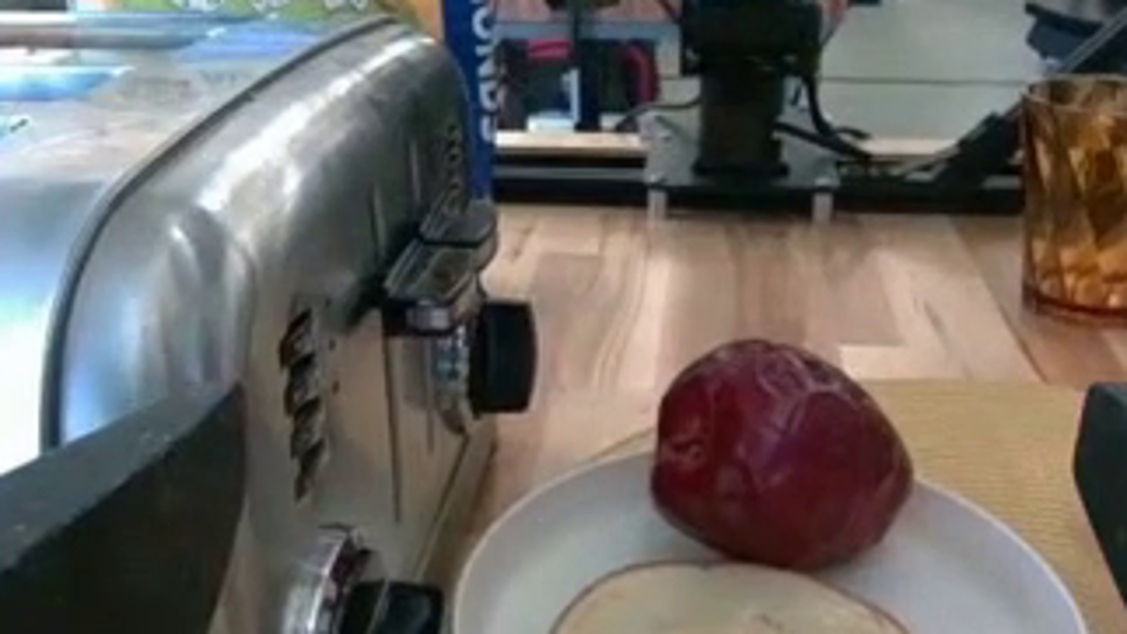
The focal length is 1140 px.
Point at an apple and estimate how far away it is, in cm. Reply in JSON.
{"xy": [785, 467], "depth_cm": 35.3}
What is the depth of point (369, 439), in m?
0.288
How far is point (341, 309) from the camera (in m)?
0.264
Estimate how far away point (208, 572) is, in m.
0.097
